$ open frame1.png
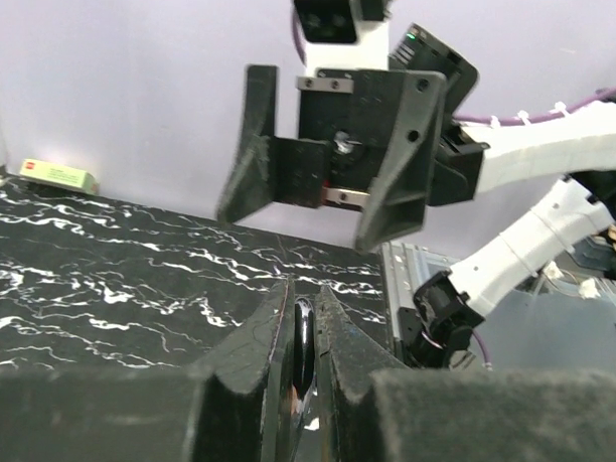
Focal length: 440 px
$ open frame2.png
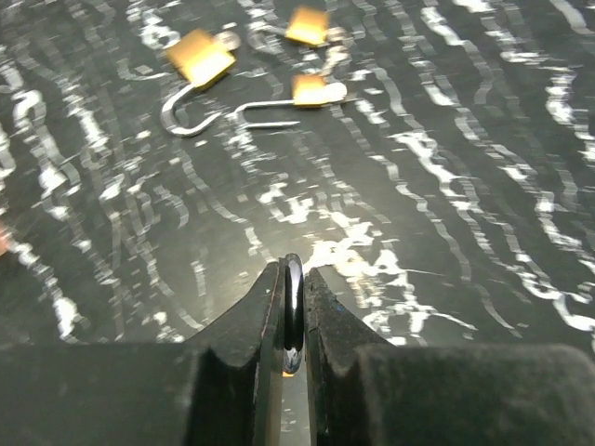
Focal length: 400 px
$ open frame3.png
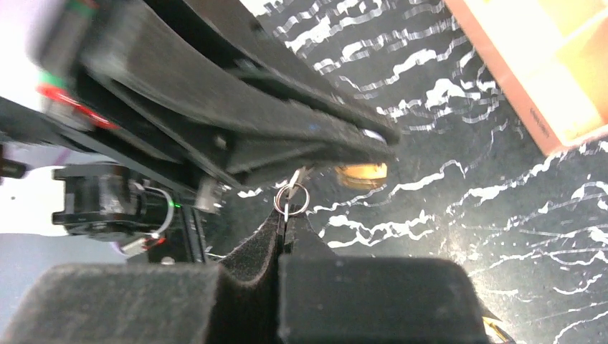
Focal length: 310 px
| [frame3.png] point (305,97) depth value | 12.3 cm. |
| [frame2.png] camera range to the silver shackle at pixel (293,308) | 12.0 cm. |
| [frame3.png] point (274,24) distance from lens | 46.2 cm. |
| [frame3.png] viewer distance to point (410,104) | 37.3 cm. |
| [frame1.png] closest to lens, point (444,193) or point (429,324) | Point (444,193). |
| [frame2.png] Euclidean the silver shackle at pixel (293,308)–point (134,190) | 25.0 cm. |
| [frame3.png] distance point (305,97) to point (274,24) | 39.3 cm. |
